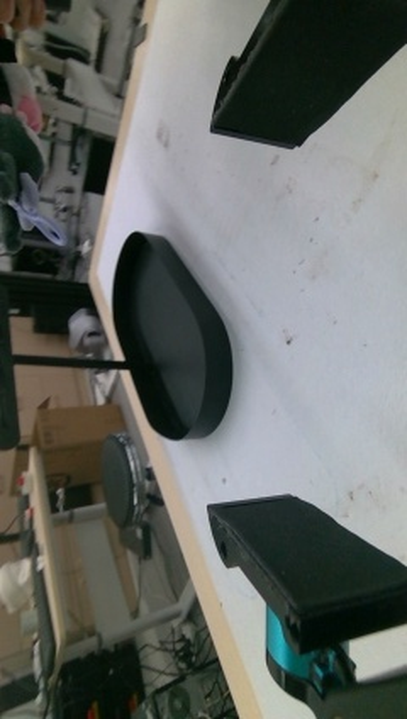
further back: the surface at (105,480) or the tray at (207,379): surface at (105,480)
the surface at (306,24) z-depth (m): 0.06
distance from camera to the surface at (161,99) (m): 0.47
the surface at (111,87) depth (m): 2.47
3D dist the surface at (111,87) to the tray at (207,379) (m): 2.90
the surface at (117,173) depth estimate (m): 0.67
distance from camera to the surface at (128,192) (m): 0.57
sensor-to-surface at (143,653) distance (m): 2.18
